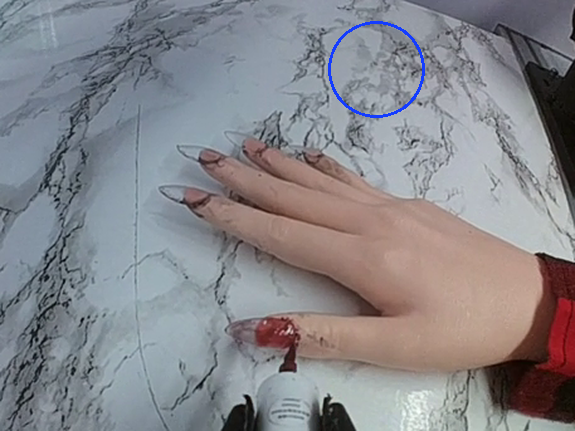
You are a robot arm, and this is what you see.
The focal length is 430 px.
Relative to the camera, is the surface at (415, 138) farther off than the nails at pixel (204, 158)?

yes

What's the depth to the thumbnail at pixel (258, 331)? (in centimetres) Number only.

14.7

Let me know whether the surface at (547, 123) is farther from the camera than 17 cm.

yes

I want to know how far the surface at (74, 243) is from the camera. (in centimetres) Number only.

17.7

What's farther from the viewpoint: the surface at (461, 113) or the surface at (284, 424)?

surface at (461, 113)

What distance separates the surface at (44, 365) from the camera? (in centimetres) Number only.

14.0

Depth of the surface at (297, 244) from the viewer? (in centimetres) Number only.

17.1

